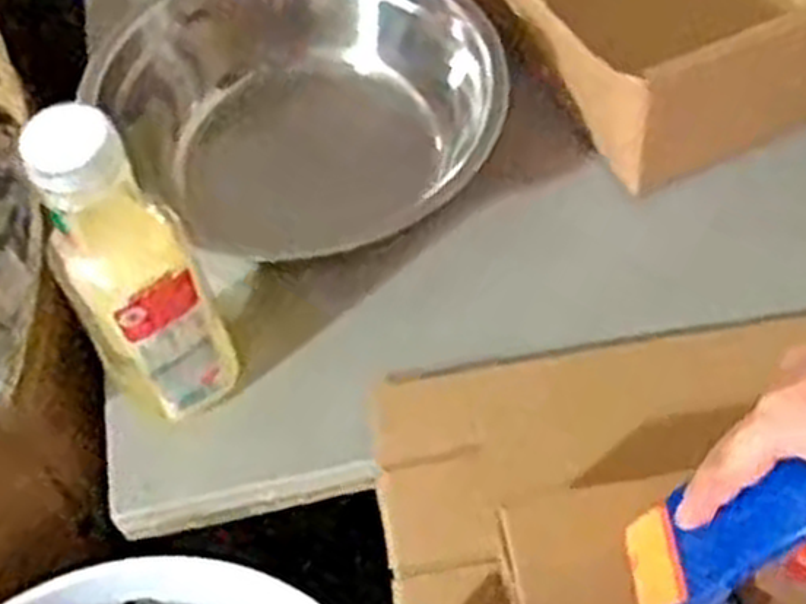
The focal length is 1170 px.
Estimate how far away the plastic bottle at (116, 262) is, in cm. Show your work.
Endpoints: (44, 109), (206, 412)
Actual size ≈ 16.7 cm
Apparent size = √((206 − 44)² + (412 − 109)²) = 344 px
Depth = focal length × actual size ÷ apparent size = 1170 × 16.7 ÷ 344 = 56.8 cm
